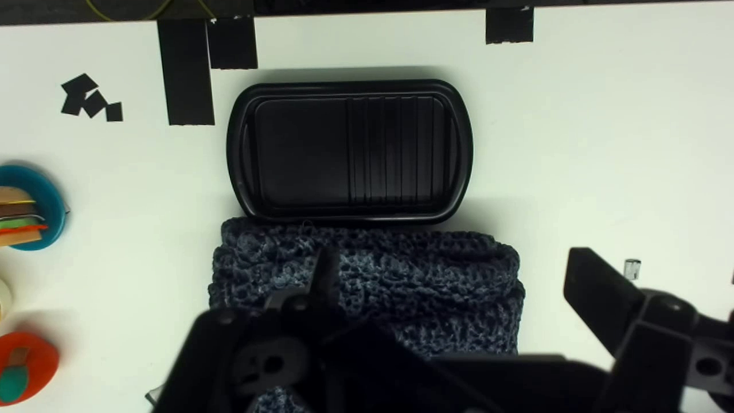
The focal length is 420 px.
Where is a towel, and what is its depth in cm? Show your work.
Pixel: (424, 287)
Edge pixels: (212, 280), (523, 299)
Apparent size = √((523 − 212)² + (299 − 280)²) = 312 px
Actual size ≈ 32.4 cm
Depth = focal length × actual size / apparent size = 420 × 32.4 / 312 = 43.6 cm
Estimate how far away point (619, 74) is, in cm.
44.8
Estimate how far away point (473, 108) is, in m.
0.461
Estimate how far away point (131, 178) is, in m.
0.487
